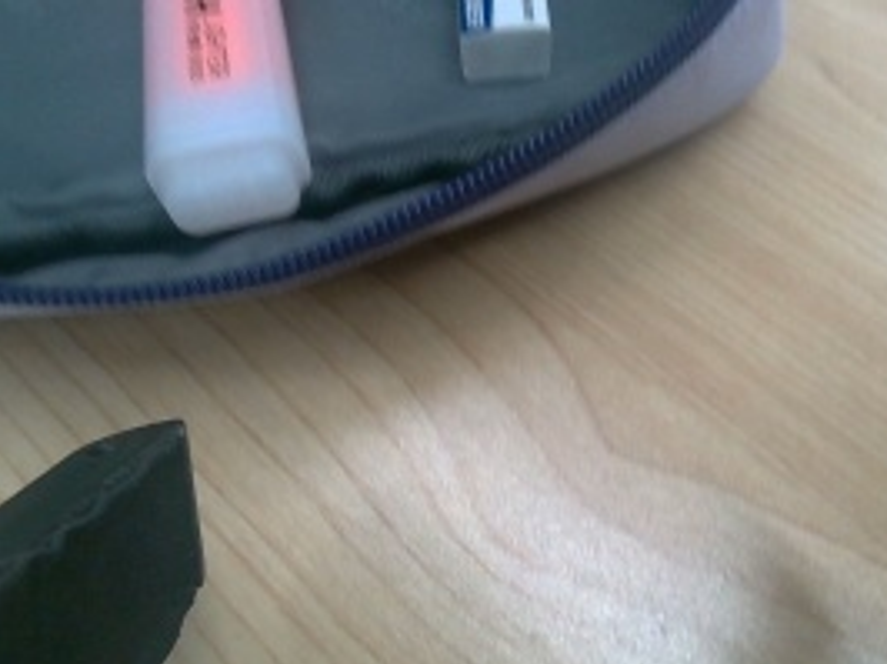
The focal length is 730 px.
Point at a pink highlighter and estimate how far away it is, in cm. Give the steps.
Location: (228, 148)
Edge pixels: (145, 116), (298, 116)
Size in pixels = 298 - 145 = 153 px
Actual size ≈ 2.5 cm
Distance from the camera = focal length · actual size / size in pixels = 730 · 2.5 / 153 = 11.9 cm
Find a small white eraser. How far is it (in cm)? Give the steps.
Location: (508, 38)
Edge pixels: (461, 41), (551, 41)
Size in pixels = 551 - 461 = 90 px
Actual size ≈ 1.8 cm
Distance from the camera = focal length · actual size / size in pixels = 730 · 1.8 / 90 = 14.6 cm
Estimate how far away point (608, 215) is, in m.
0.146
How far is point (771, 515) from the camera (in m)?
0.118
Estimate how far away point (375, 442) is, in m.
0.122
